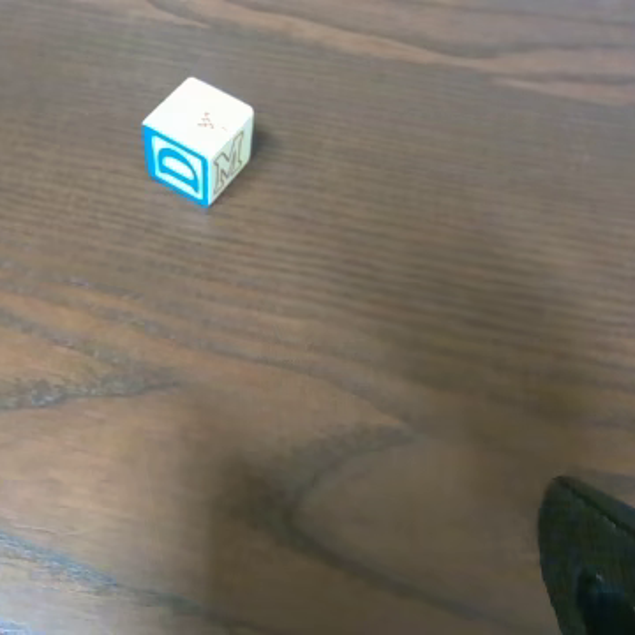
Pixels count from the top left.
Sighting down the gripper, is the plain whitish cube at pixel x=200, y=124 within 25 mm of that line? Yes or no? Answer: no
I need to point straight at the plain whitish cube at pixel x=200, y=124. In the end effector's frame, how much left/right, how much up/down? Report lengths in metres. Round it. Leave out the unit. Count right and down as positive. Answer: -0.02, -0.05
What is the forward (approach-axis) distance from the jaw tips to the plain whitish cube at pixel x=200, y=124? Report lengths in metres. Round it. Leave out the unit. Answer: 0.15
